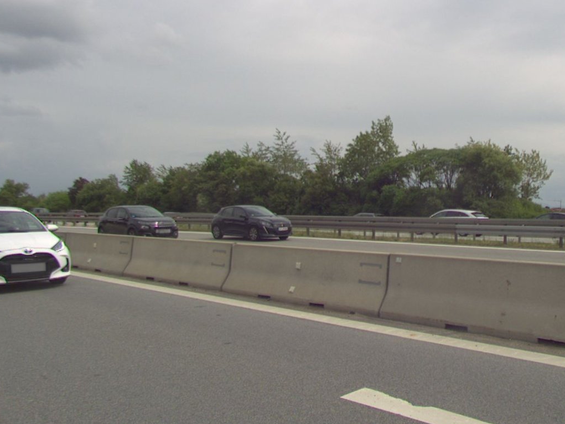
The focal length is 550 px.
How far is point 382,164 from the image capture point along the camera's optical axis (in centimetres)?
6280

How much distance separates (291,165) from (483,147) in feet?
96.1

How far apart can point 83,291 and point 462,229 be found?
44.4ft

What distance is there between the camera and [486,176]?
1903 inches

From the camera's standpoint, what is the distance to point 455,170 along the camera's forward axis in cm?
5004

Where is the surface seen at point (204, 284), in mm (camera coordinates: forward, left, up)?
(10097, 1334, -1231)

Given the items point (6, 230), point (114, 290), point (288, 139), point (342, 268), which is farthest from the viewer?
point (288, 139)

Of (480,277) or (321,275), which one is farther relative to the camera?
(321,275)

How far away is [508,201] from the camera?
4860cm

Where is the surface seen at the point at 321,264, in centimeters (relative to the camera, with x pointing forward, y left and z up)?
(818, -60, -75)

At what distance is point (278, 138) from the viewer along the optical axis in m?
76.2

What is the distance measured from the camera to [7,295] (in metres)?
10.0

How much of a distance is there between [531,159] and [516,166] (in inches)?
115

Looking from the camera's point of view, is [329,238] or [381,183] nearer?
[329,238]

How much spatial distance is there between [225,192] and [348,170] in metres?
23.3

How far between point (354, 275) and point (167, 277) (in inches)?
182

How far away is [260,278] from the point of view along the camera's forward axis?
9119 millimetres

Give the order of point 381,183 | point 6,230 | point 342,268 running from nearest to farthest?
1. point 342,268
2. point 6,230
3. point 381,183

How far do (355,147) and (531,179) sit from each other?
19.6 meters

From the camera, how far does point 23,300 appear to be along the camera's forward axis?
9.62 meters

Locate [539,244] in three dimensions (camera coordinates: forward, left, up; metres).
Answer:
(19.61, -9.62, -1.19)

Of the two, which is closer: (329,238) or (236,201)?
(329,238)

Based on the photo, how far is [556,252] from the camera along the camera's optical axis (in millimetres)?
15938
